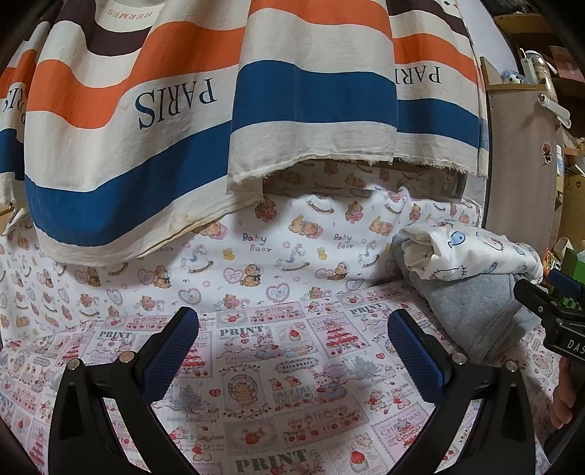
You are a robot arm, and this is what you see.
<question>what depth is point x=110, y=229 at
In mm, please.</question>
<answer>The depth is 167mm.</answer>
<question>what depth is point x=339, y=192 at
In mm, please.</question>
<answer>The depth is 323mm.</answer>
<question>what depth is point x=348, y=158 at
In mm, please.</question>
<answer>The depth is 234mm.</answer>
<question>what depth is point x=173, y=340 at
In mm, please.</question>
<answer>The depth is 81mm.</answer>
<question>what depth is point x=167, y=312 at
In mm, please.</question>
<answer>The depth is 288mm.</answer>
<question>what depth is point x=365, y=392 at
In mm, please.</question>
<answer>The depth is 168mm.</answer>
